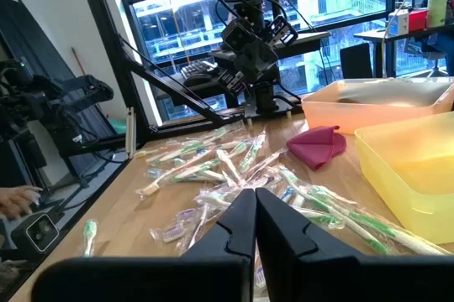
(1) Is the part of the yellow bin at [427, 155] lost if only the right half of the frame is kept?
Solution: no
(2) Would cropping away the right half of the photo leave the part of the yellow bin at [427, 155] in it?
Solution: no
